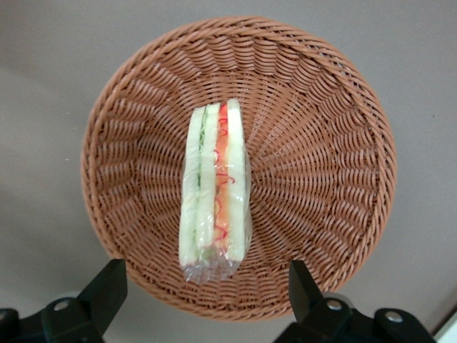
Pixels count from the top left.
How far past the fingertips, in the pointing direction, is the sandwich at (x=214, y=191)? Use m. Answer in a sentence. The forward offset of the sandwich at (x=214, y=191) from the gripper's fingertips along the tool axis is 0.057 m.
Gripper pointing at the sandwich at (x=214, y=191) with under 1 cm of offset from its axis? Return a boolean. false
